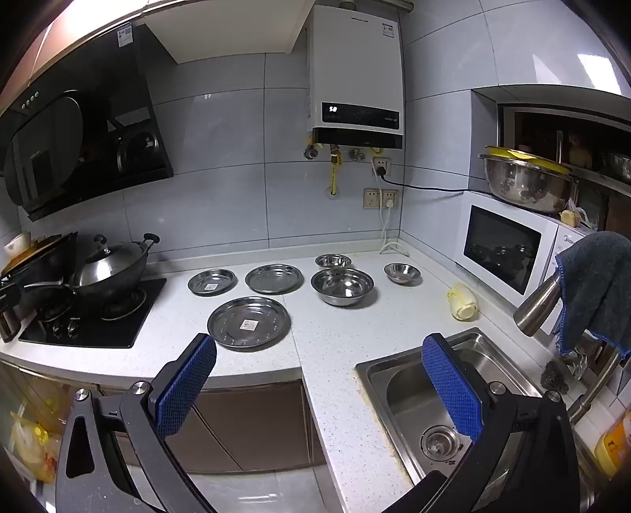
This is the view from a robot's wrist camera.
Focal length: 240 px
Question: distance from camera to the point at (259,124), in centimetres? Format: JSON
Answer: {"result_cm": 74.4}

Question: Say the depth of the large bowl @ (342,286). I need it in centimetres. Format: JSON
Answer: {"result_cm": 74.1}

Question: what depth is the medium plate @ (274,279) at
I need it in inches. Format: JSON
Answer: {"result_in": 31.8}

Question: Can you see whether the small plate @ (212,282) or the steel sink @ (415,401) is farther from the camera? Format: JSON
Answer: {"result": "small plate"}

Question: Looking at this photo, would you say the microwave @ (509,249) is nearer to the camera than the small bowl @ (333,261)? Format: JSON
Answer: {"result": true}

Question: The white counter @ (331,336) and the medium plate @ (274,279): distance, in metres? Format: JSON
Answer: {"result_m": 0.329}

